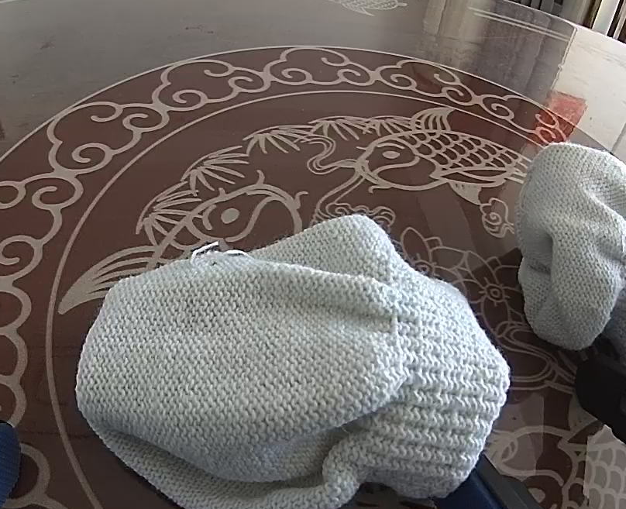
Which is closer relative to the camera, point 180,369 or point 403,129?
point 180,369

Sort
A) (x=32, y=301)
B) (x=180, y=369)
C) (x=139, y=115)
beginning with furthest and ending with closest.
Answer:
(x=139, y=115) > (x=32, y=301) > (x=180, y=369)

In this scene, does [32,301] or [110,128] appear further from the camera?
[110,128]

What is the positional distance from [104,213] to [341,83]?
0.129 m

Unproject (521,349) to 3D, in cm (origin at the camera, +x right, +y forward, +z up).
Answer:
(6.6, 13.7, -2.8)

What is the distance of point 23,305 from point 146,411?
0.068 metres

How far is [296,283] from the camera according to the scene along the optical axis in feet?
0.290

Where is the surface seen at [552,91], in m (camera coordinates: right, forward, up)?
(0.156, 0.265, 0.103)

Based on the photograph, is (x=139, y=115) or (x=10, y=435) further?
(x=139, y=115)

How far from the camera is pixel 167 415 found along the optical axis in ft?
0.254

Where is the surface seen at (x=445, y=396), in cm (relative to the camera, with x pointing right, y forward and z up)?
(2.4, 8.1, -2.5)

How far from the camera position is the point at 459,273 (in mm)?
151

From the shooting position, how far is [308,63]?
22.6 cm

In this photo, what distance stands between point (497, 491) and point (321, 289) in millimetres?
53

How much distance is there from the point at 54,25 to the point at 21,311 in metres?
0.214

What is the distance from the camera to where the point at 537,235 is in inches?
4.84

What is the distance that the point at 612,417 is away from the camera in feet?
0.356

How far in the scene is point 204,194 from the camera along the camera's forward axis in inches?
6.12

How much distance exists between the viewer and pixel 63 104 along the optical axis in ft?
0.597

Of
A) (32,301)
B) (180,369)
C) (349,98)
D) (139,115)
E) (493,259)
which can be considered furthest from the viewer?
(349,98)

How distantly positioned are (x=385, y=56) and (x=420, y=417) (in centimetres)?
21.5

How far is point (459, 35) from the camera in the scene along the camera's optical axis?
0.960ft

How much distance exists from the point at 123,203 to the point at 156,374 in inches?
3.39
